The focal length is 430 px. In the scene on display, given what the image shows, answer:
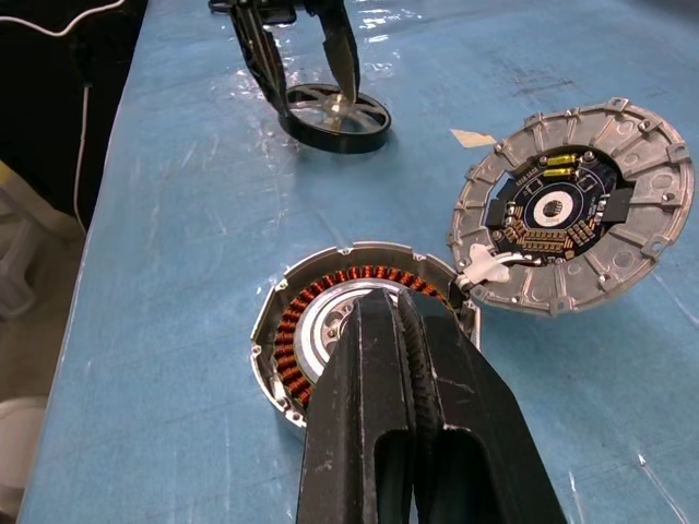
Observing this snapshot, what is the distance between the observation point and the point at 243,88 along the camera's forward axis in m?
0.42

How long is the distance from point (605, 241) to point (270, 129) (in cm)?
28.5

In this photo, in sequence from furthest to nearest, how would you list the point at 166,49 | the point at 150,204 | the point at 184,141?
the point at 166,49 > the point at 184,141 > the point at 150,204

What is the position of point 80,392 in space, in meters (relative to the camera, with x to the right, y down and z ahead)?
(-0.129, 0.061, 0.206)

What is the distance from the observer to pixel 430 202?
0.28m

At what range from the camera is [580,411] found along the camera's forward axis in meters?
0.18

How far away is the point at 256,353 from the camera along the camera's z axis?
17.4cm

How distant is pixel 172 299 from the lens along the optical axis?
24.4cm

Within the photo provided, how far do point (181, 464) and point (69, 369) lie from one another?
3.24 inches

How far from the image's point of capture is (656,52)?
411 mm

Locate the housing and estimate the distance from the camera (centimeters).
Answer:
(327, 329), 18.1 centimeters

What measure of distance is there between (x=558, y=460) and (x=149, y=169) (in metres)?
0.33

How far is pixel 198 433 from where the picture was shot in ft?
0.63

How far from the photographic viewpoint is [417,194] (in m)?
0.29

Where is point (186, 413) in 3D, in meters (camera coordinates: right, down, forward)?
(-0.074, 0.068, 0.197)

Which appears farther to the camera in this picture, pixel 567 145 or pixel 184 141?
pixel 184 141

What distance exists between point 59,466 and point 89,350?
5.8cm

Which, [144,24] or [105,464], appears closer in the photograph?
[105,464]
